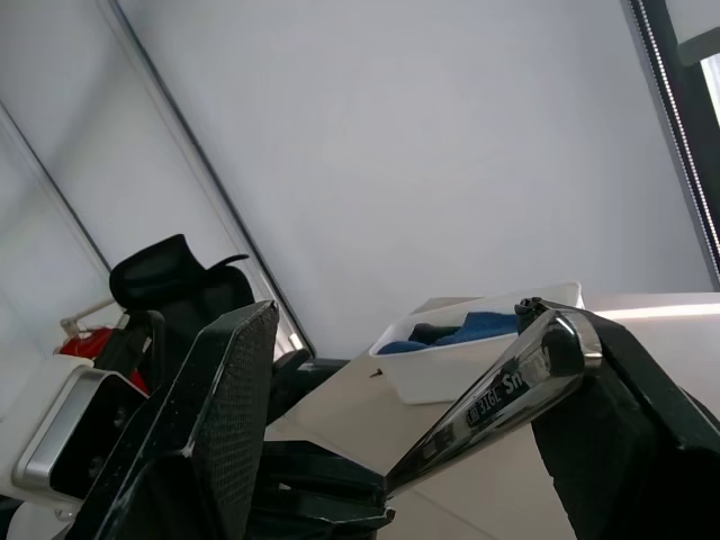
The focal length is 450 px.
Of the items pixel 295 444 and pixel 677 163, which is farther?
pixel 677 163

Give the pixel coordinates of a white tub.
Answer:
(443, 359)

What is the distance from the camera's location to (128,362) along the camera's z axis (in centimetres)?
18.6

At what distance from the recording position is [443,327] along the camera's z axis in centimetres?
57.1

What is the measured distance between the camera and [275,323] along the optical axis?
0.335 ft

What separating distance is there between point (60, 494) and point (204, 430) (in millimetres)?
112

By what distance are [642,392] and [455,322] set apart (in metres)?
0.526

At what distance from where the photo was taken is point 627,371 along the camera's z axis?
0.213 ft

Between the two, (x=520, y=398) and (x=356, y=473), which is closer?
(x=520, y=398)

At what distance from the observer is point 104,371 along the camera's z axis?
155mm

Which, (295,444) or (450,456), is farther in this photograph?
(295,444)

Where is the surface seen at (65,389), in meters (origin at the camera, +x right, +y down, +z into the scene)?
(-0.097, 0.040, 0.147)

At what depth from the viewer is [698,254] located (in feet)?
2.259

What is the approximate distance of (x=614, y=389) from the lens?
0.213 feet

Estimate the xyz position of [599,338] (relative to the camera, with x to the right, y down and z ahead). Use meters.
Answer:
(0.040, 0.011, 0.071)

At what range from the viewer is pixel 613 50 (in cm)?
65.6

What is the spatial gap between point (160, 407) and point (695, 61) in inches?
28.87
